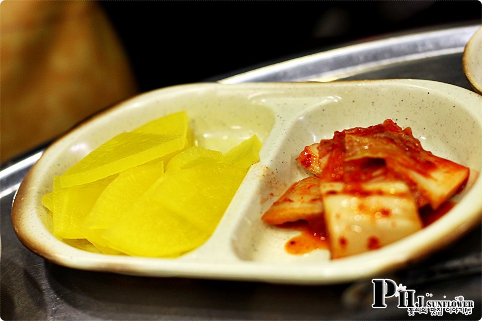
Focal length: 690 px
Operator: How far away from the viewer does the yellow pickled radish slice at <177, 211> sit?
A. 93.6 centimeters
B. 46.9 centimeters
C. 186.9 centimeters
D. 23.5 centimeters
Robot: D
